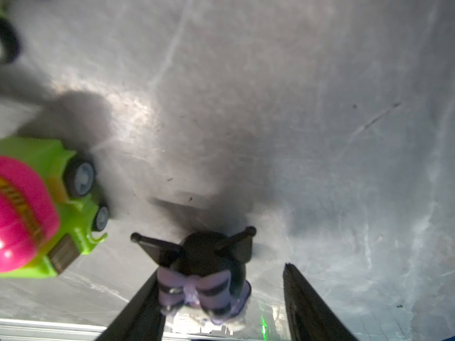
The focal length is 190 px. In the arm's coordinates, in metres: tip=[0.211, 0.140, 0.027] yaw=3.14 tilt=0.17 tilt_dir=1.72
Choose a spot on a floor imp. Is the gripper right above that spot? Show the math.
Floor imp: pixel (202, 274)
Spot straight below the gripper: (223, 241)
Gap right in the image ≈ -0.009 m
Gap up in the image ≈ 0.020 m (as if seen from straight overhead; perspective puts the point's pixel below the landing spot)
Image right, in the arm's axes = (cos(yaw), sin(yaw)) = (cos(3.14), sin(3.14)) = (-1.000, 0.002)
Image up, in the arm's axes = (-sin(yaw), cos(yaw)) = (-0.002, -1.000)
Move = gap right × image right + gap up × image up = -0.009 × (-1.000, 0.002) + 0.020 × (-0.002, -1.000) = (0.009, -0.020) m
Goal = tip + move = (0.211, 0.140) + (0.009, -0.020) = (0.220, 0.120) m
Length of the move = √(0.009² + (-0.020)²) = 0.022 m
Lined up (within 0.02 m)? 0.022 ≥ 0.02, so no
